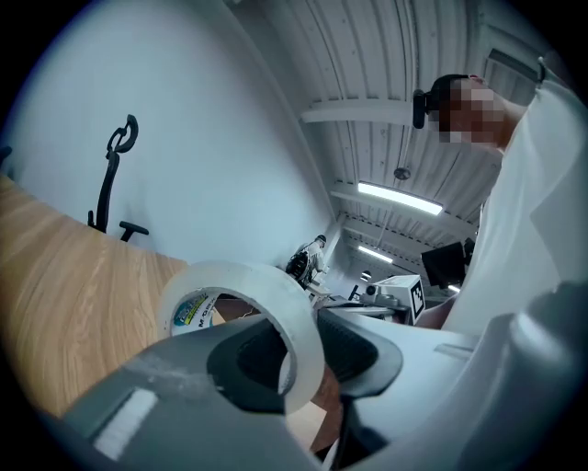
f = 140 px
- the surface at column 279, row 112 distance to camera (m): 1.38
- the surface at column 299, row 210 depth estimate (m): 2.46
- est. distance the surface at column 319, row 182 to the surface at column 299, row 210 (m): 0.71
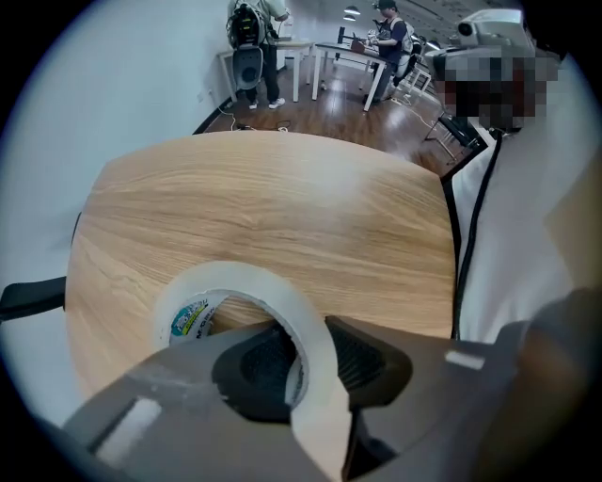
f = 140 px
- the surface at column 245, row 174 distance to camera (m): 0.13
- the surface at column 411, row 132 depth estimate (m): 1.31
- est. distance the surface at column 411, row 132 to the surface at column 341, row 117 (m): 0.97
